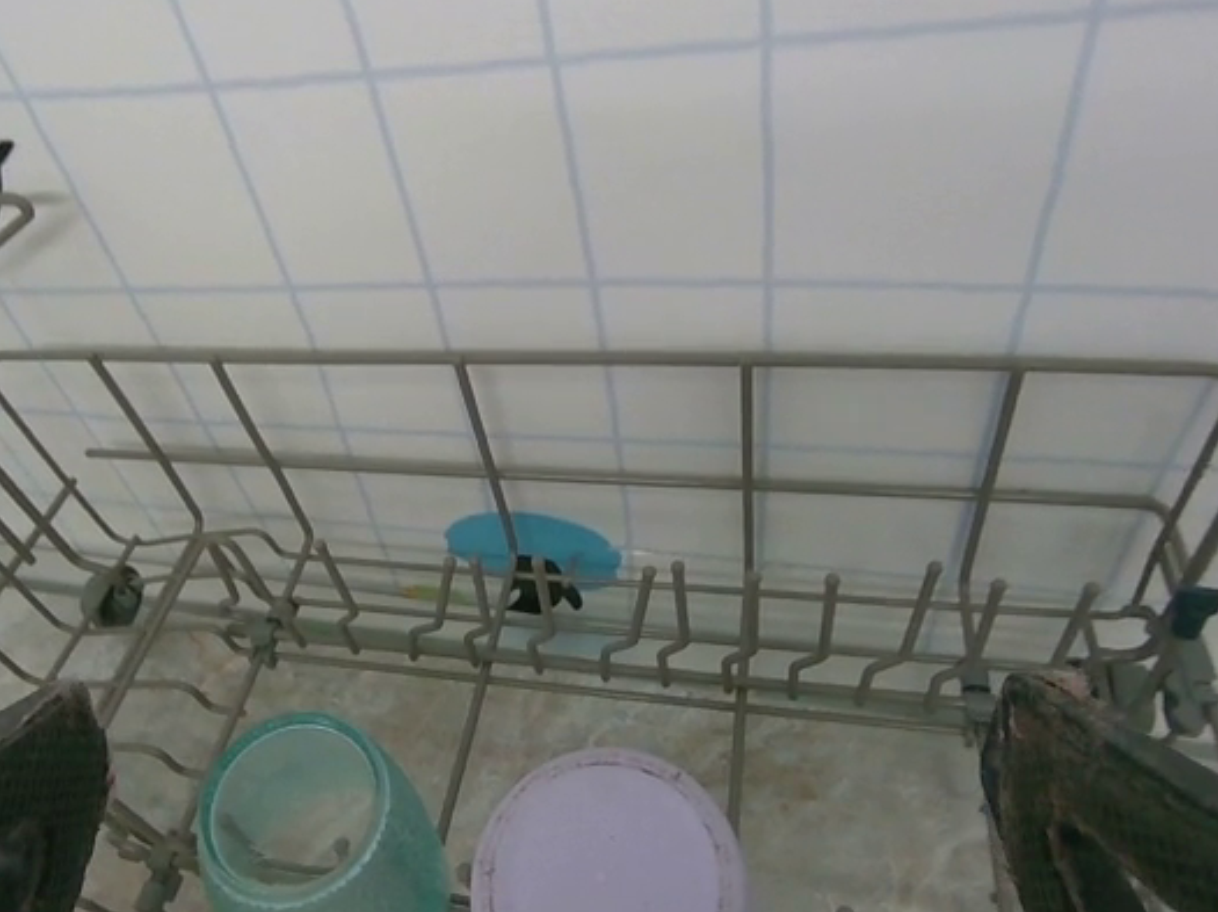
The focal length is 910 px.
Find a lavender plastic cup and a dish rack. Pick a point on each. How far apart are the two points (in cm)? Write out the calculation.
Lavender plastic cup: at (604, 852), depth ≈ 20.0 cm
Dish rack: at (725, 632), depth ≈ 42.1 cm
Difference in the image plane ≈ 7.6 cm
Depth difference = 42.1 - 20.0 = 22.1 cm
Straight-line distance = sqrt(difference in the image plane^2 + depth difference^2) = sqrt(7.6^2 + 22.1^2) = 23.4 cm
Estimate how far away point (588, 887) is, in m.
0.20
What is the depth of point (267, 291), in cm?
37.2
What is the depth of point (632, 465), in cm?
38.9
